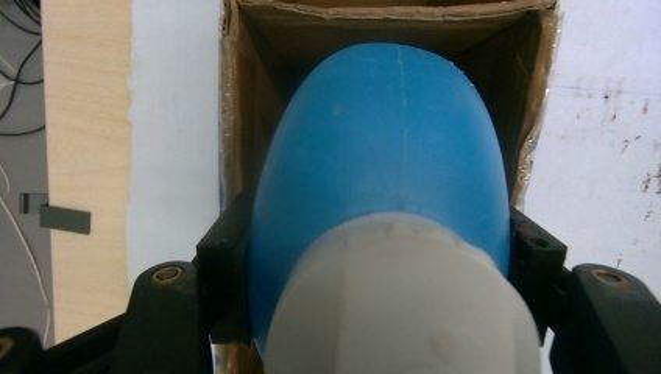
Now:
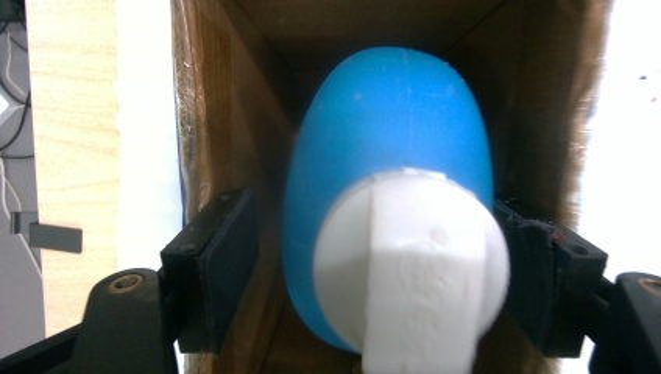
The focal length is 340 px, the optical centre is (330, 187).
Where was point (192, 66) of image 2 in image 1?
[233, 97]
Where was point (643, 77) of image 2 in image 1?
[606, 96]
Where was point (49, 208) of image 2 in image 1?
[59, 191]
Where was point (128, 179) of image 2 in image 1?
[137, 168]
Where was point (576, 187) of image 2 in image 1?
[520, 202]
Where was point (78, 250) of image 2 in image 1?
[87, 231]
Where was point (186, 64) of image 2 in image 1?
[229, 96]
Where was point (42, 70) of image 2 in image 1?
[56, 61]
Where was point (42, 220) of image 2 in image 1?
[53, 202]
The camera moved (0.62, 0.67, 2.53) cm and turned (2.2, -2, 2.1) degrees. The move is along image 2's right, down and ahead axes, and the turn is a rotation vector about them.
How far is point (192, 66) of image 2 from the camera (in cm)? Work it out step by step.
In image 1: (233, 97)
Lens distortion: small
Without the rotation = (233, 97) rotated by (-2.2, 2, -2.1) degrees = (244, 115)
Shift in x = 244 − 192 = 52 px
Pixels from centre = 244 − 330 = -86 px
Depth = (focal length × move right − pixels from centre × move ahead) ÷ shift = (340 × 0.62 − (-86) × 2.53) ÷ 52 = (210.8 − (-217.58)) ÷ 52 = 428.38 ÷ 52 = 8.2 cm
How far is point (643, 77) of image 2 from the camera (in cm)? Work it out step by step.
In image 1: (606, 96)
Lens distortion: small
Without the rotation = (606, 96) rotated by (-2.2, 2, -2.1) degrees = (620, 97)
Shift in x = 620 − 643 = -23 px
Pixels from centre = 620 − 330 = 290 px
Depth = (focal length × move right − pixels from centre × move ahead) ÷ shift = (340 × 0.62 − 290 × 2.53) ÷ (-23) = (210.8 − 733.7) ÷ (-23) = -522.9 ÷ (-23) = 22.7 cm
